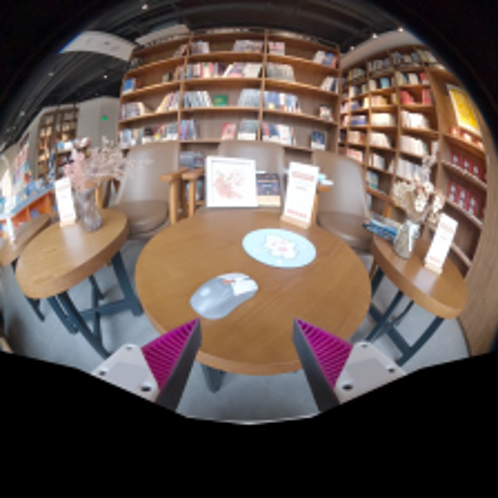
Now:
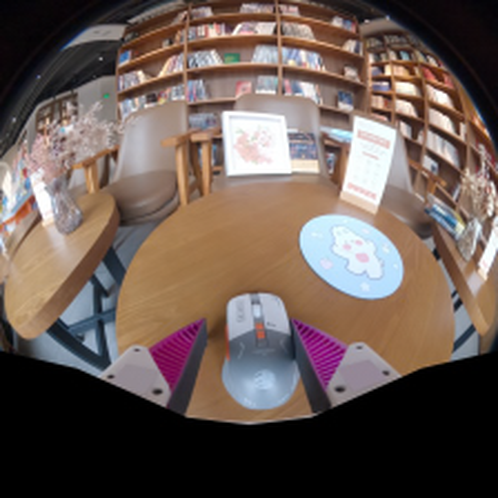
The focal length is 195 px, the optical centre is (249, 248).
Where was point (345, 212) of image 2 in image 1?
[282, 227]
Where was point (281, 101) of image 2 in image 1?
[254, 146]
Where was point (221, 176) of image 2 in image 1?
[202, 207]
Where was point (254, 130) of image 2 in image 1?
[230, 172]
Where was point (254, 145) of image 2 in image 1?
[229, 184]
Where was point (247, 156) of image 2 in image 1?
[223, 193]
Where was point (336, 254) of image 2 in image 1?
[264, 247]
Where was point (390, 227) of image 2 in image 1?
[315, 236]
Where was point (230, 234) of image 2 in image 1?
[202, 236]
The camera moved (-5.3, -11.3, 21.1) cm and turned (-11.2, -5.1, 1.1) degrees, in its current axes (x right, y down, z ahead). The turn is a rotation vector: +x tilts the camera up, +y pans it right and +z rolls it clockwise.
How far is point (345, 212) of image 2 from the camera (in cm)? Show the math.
In image 1: (282, 227)
Lens distortion: too large to triangulate
Depth by eye ≈ 38.6 cm
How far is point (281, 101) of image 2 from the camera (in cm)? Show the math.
In image 1: (254, 146)
Lens distortion: too large to triangulate
Depth by eye ≈ 78.4 cm
